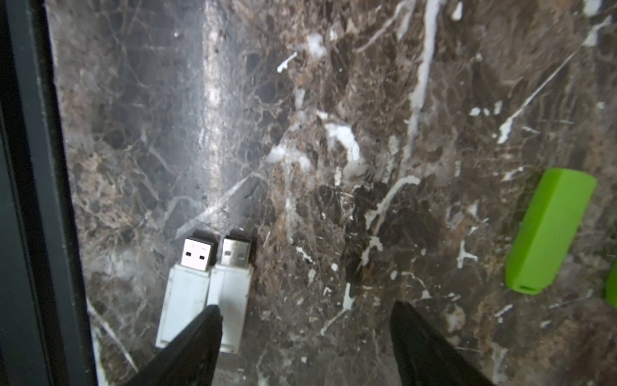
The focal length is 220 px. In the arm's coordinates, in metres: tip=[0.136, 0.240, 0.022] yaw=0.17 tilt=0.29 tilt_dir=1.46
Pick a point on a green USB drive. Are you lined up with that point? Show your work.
Green USB drive: at (562, 196)
Going straight down, the gripper lands at: (307, 292)
Gap right in the image ≈ 0.115 m
Gap up in the image ≈ 0.047 m
Image right, in the arm's axes = (cos(yaw), sin(yaw)) = (cos(0.17), sin(0.17)) = (0.986, 0.169)
Image up, in the arm's axes = (-sin(yaw), cos(yaw)) = (-0.169, 0.986)
Move = gap right × image right + gap up × image up = 0.115 × (0.986, 0.169) + 0.047 × (-0.169, 0.986) = (0.105, 0.066) m
Goal = tip + move = (0.136, 0.240) + (0.105, 0.066) = (0.241, 0.306) m
Length of the move = √(0.105² + 0.066²) = 0.124 m
Lined up (within 0.02 m)? 0.124 ≥ 0.02, so no
